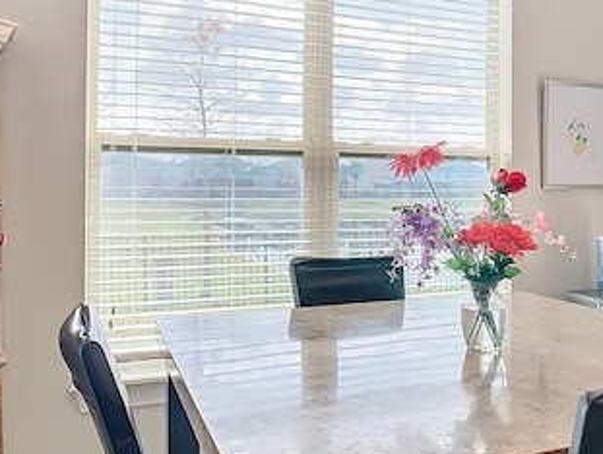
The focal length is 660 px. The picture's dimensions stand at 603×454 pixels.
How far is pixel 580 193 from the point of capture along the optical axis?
3.38 m

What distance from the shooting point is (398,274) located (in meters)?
2.44

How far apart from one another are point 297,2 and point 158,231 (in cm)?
114

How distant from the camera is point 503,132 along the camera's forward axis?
3.22m

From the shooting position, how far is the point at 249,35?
284 cm

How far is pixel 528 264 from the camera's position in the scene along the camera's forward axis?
10.7 ft

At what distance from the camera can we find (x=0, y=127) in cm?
261

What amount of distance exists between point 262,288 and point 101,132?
35.5 inches

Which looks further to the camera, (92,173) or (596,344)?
(92,173)

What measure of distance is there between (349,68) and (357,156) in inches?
15.8

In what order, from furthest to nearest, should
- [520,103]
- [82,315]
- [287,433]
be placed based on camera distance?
1. [520,103]
2. [82,315]
3. [287,433]

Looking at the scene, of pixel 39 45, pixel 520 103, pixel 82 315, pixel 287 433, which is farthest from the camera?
pixel 520 103

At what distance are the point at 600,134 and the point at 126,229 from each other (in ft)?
7.99

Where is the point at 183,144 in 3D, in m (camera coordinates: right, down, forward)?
(-0.47, -0.34, 2.81)

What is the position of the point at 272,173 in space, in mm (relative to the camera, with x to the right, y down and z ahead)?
(-113, -237, 2926)

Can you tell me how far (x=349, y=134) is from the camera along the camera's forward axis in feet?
9.86

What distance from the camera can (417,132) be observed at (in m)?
3.10

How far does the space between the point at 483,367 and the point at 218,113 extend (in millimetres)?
1761

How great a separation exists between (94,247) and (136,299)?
26cm

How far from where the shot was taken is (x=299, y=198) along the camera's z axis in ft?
9.73

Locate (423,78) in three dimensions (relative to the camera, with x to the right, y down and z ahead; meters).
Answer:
(0.59, -0.72, 3.10)

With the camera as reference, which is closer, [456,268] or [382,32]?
[456,268]

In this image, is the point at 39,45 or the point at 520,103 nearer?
the point at 39,45
